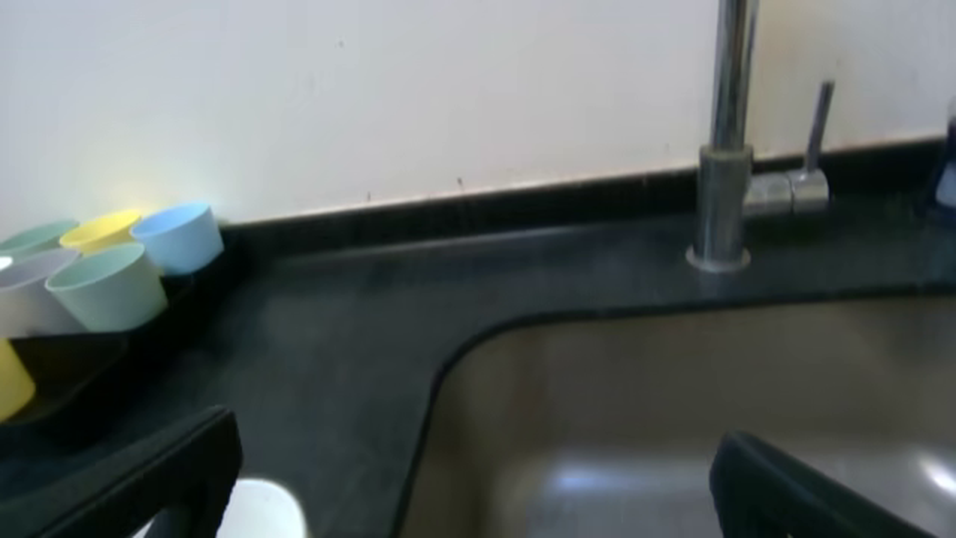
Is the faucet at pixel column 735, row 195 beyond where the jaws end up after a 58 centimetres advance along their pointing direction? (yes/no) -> No
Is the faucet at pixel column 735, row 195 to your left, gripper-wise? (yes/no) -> No
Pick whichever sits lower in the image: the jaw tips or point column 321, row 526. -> Point column 321, row 526
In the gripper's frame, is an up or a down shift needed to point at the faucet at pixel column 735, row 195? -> Down
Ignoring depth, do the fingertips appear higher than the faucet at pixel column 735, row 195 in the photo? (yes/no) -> No
